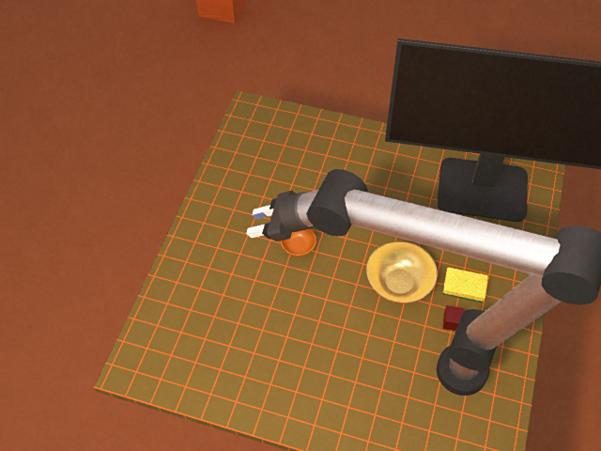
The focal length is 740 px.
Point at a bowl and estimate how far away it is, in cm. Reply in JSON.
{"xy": [401, 272], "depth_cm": 173.5}
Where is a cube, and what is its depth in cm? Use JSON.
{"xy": [452, 318], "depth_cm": 162.8}
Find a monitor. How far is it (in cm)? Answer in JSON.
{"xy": [494, 118], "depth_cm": 163.9}
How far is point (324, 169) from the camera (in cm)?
190.8
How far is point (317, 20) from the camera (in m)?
3.506
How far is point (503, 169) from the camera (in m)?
1.887
